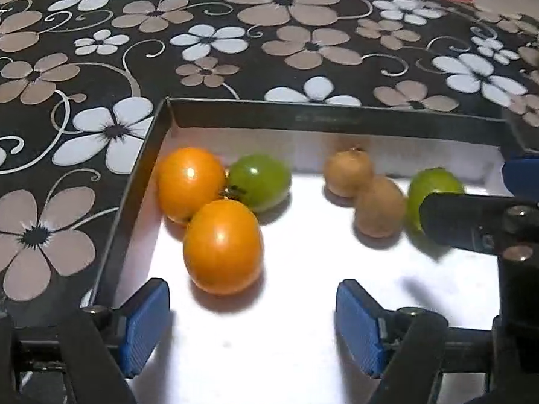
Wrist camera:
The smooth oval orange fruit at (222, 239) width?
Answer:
0.030 m
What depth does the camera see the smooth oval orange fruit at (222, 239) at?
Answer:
0.166 m
